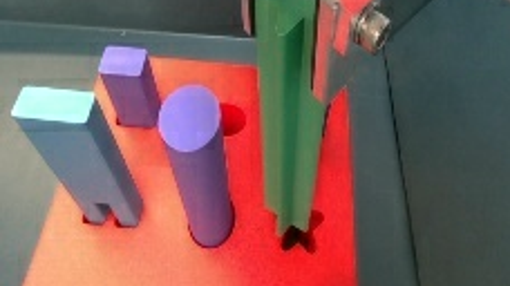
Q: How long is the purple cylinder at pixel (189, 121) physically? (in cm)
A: 10.2
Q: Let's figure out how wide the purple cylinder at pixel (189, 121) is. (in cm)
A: 2.8
